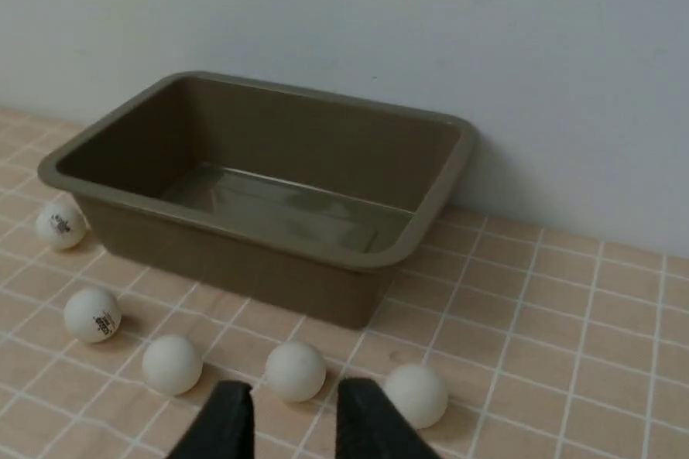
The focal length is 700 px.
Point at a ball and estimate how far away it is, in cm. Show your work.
Pixel: (416, 390)
Opposite edges: (397, 368), (439, 418)
Span in the image = √((439 - 397)² + (418 - 368)²) = 65 px
True span ≈ 4.0 cm
Distance = focal length · true span / span in the image = 700 · 4.0 / 65 = 43.1 cm
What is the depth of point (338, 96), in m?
0.64
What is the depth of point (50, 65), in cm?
78.2
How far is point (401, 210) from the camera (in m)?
0.65
